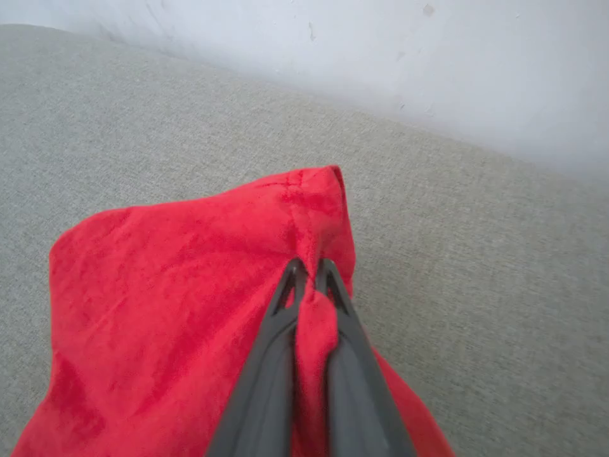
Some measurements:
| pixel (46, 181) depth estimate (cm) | 24.4 |
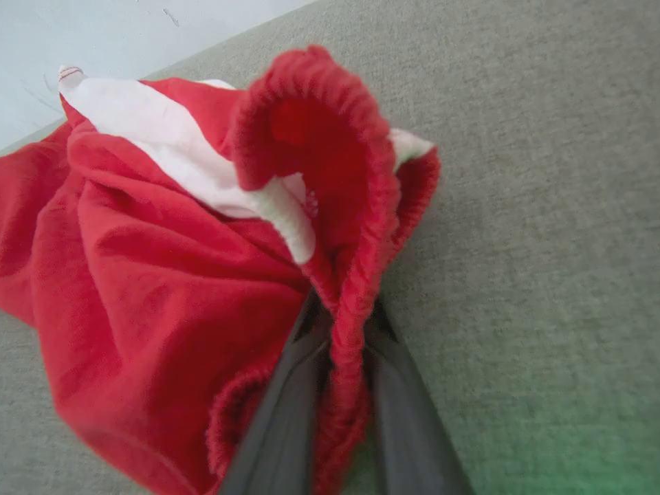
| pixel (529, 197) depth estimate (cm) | 9.4 |
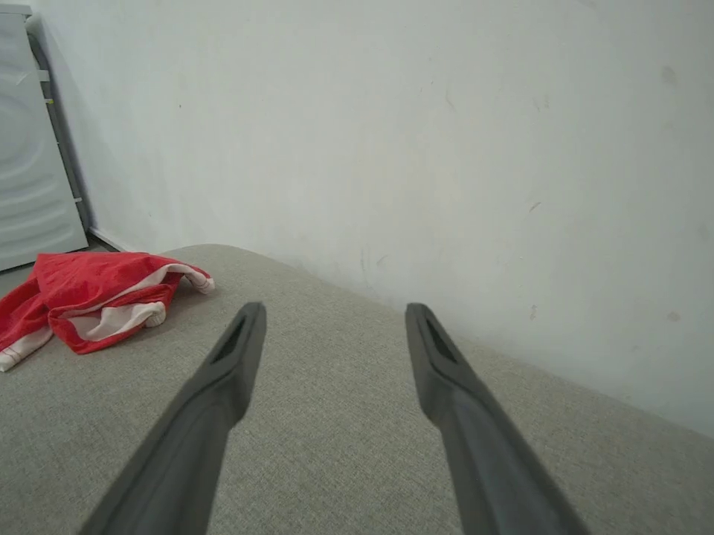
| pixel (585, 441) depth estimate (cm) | 27.0 |
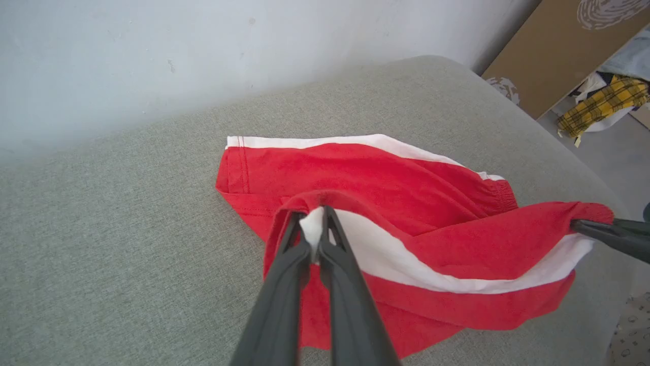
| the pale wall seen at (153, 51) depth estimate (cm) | 31.8 |
